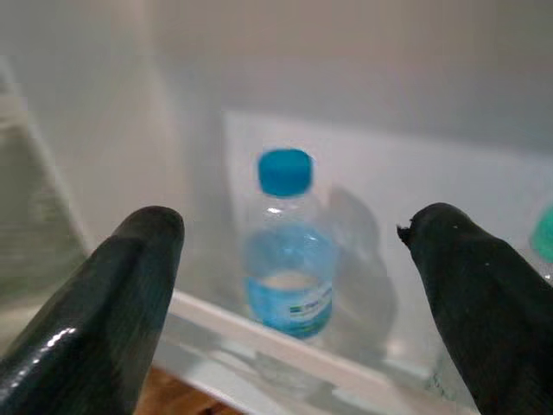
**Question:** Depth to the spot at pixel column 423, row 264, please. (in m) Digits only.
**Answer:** 0.093

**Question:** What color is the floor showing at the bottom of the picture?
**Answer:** The bit of floor that shows is an orangey brown.

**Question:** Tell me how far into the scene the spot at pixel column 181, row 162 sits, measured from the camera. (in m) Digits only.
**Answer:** 0.274

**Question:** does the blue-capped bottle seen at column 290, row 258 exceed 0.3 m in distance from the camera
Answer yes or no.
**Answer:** No

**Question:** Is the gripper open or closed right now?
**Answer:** The gripper is open, with its two fingers spread wide apart.

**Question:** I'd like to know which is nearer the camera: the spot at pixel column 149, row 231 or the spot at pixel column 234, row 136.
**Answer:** spot at pixel column 149, row 231

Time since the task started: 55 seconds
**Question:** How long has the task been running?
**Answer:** 55 seconds

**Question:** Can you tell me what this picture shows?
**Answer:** Two dark gripper fingers reach toward a small plastic bottle standing in a pale, shelf-like compartment, with part of another capped bottle at the right edge.

